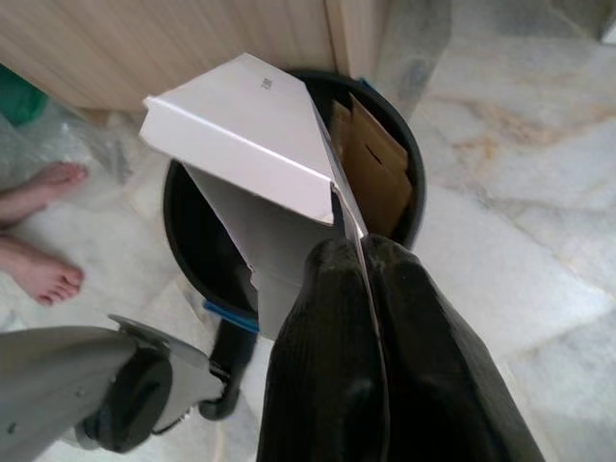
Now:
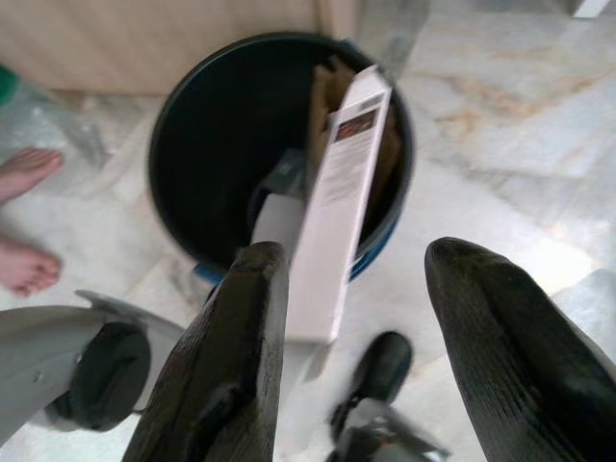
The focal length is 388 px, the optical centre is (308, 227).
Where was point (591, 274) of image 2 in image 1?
[610, 312]
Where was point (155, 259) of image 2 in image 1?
[171, 275]
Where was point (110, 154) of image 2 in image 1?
[131, 170]
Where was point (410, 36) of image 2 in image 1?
[430, 59]
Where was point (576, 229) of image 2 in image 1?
[595, 264]
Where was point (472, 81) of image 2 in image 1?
[492, 107]
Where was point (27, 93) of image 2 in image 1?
[56, 110]
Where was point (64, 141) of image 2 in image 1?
[90, 156]
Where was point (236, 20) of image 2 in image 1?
[253, 56]
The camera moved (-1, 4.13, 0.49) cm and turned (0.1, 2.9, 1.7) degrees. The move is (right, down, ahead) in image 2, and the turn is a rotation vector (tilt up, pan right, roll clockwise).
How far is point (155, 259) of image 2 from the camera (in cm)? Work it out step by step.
In image 1: (171, 275)
Lens distortion: small
With the camera's turn undone = (171, 275) rotated by (-0.1, -2.9, -1.7) degrees = (150, 281)
Disparity in y = 281 - 259 = 22 px
Pixels from centre = 281 - 227 = 54 px
Depth = (focal length * move down - pixels from centre * move ahead) / disparity = (388 * 4.13 - 54 * 0.49) / 22 = (1602.44 - 26.46) / 22 = 1575.98 / 22 = 71.6 cm
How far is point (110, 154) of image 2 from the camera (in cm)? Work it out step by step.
In image 1: (131, 170)
Lens distortion: small
With the camera's turn undone = (131, 170) rotated by (-0.1, -2.9, -1.7) degrees = (105, 175)
Disparity in y = 175 - 154 = 21 px
Pixels from centre = 175 - 227 = -52 px
Depth = (focal length * move down - pixels from centre * move ahead) / disparity = (388 * 4.13 - (-52) * 0.49) / 21 = (1602.44 - (-25.48)) / 21 = 1627.92 / 21 = 77.5 cm
